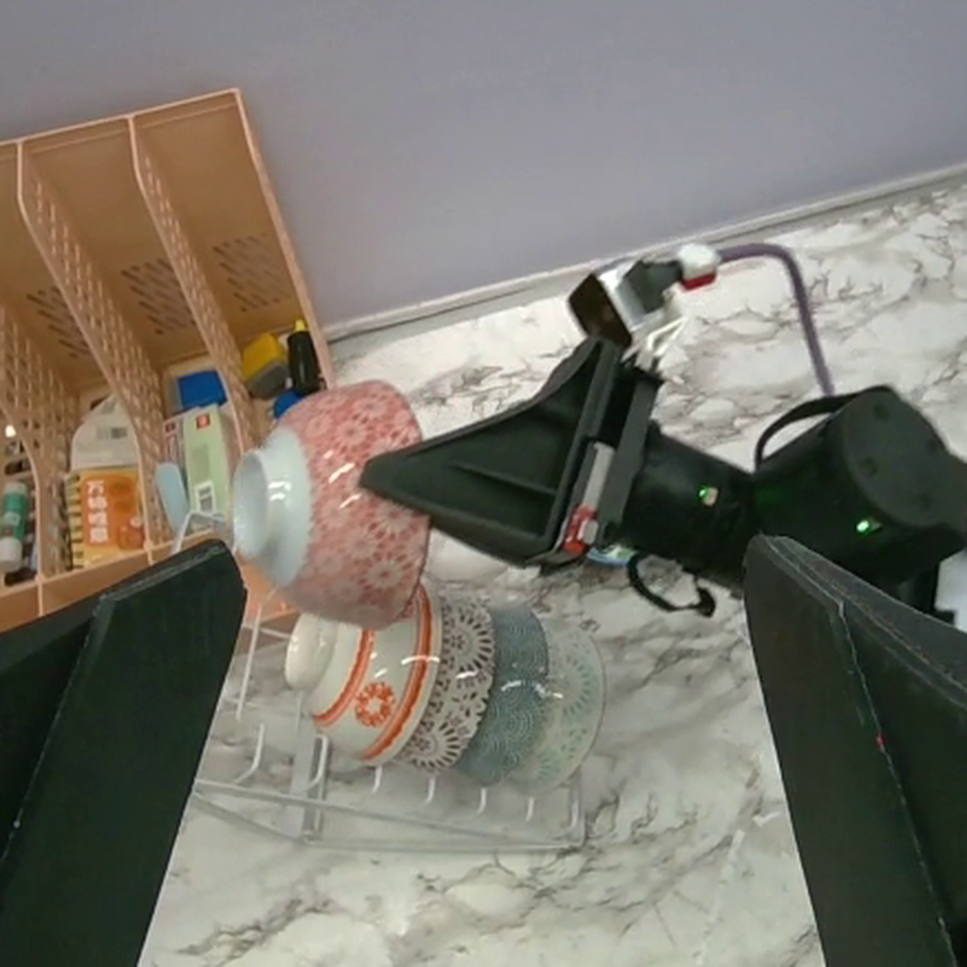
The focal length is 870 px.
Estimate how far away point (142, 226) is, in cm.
71.6
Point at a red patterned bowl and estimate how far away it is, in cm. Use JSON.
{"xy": [338, 508], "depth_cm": 35.6}
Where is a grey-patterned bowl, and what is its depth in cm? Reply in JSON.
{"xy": [460, 681], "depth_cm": 48.6}
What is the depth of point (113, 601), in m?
0.11
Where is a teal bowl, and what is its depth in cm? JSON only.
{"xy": [537, 694], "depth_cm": 51.1}
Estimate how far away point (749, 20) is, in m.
0.76
